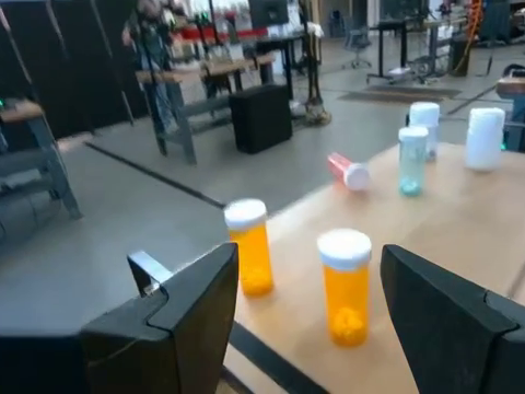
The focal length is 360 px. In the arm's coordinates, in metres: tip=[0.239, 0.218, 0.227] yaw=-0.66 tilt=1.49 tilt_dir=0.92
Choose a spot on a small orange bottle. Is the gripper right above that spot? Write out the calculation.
Small orange bottle: at (343, 244)
Where the gripper would land: below the picture
Gap right in the picture ≈ 0.015 m
Gap up in the picture ≈ 0.060 m
Picture right, in the arm's axes = (cos(yaw), sin(yaw)) = (cos(-0.66), sin(-0.66)) = (0.790, -0.613)
Picture up, in the arm's axes = (-sin(yaw), cos(yaw)) = (0.613, 0.790)
Move = gap right · picture right + gap up · picture up = 0.015 · (0.790, -0.613) + 0.060 · (0.613, 0.790) = (0.049, 0.038) m
Goal = tip + move = (0.239, 0.218) + (0.049, 0.038) = (0.288, 0.256) m
Distance to move = √(0.049² + 0.038²) = 0.062 m
Lined up (within 0.02 m)? 0.062 ≥ 0.02, so no
